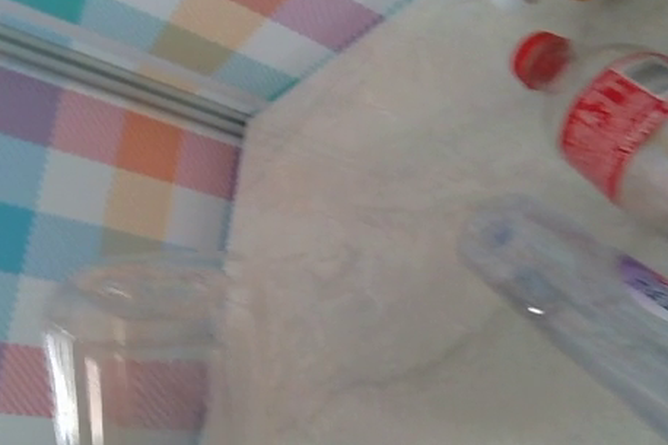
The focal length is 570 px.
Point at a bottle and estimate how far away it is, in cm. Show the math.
Pixel: (659, 346)
Edge pixels: (594, 375), (654, 272)
Span in the image = √((654 - 594)² + (375 - 272)²) = 119 px
True span ≈ 5.3 cm
Depth = focal length × true span / span in the image = 570 × 5.3 / 119 = 25.4 cm
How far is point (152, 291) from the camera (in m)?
0.153
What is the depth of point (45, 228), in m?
0.749
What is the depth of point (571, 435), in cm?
30.6
